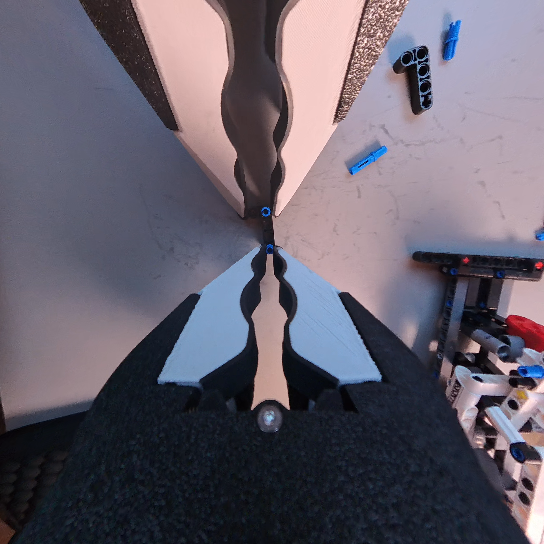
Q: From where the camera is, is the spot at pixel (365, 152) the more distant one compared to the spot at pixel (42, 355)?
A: no
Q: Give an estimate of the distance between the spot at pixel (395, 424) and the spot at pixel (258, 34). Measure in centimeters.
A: 18.8 cm
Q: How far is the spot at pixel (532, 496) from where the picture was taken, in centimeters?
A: 10.8 cm
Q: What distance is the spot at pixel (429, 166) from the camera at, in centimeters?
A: 14.6 cm
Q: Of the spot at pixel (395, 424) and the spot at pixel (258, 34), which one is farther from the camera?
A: the spot at pixel (258, 34)
